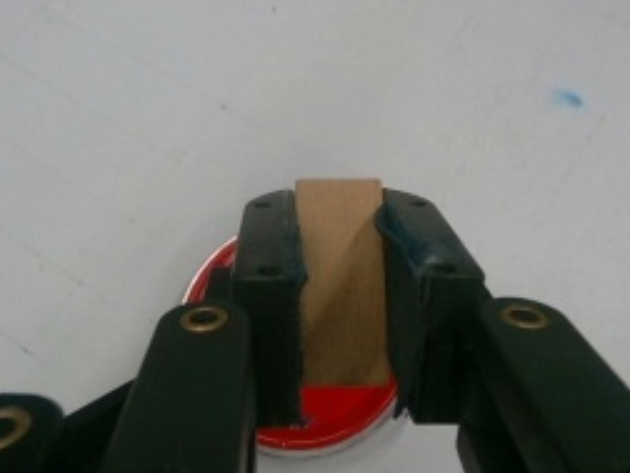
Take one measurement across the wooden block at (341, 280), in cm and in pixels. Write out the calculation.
Physical span ≈ 3.8 cm
Edge pixels: (338, 182), (346, 384)
Span in pixels = √((346 - 338)² + (384 - 182)²) = 202 px
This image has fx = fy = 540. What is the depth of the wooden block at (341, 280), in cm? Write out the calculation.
Distance from the camera = focal length · physical span / span in pixels = 540 · 3.8 / 202 = 10.2 cm
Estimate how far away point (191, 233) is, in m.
0.205
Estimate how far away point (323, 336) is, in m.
0.101
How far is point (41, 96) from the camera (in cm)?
22.9
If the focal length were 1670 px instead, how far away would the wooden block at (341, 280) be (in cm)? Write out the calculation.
Distance from the camera = focal length · physical span / span in pixels = 1670 · 3.8 / 202 = 31.4 cm
